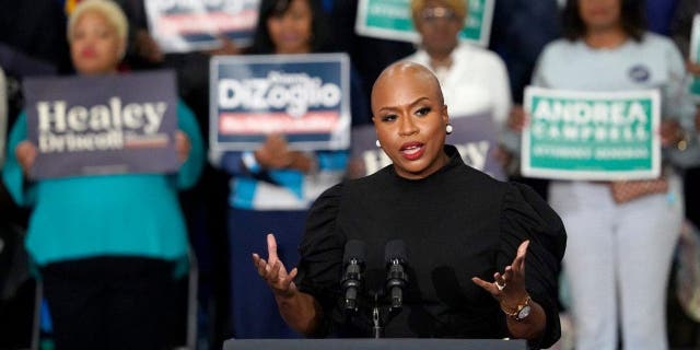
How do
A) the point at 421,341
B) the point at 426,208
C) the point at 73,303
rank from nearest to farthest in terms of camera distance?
1. the point at 421,341
2. the point at 426,208
3. the point at 73,303

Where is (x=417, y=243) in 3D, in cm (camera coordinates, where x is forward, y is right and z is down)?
(811, 18, 18)

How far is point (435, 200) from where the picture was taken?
8273 mm

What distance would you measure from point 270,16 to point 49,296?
1.73 metres

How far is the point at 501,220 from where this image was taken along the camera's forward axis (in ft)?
27.0

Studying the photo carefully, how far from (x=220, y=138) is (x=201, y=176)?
1743 millimetres

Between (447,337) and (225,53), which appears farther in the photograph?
(225,53)

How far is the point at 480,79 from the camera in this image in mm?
13461

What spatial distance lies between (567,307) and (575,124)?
985mm

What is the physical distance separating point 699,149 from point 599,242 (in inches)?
28.2

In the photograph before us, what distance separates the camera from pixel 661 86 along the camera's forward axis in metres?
13.3

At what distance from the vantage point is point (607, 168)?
13.2 metres

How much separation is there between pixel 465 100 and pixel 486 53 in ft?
1.31

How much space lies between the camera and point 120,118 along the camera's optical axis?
13469 millimetres

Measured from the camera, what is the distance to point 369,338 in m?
7.38

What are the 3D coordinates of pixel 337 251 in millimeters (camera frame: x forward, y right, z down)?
(8437, -35, 213)

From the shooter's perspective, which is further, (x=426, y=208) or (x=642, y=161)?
(x=642, y=161)

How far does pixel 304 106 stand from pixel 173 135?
0.61m

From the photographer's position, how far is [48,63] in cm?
1455

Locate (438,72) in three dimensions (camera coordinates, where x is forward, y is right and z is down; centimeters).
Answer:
(1355, 40, -46)

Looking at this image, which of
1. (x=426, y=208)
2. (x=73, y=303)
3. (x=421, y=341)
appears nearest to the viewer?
(x=421, y=341)

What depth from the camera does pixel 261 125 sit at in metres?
13.5
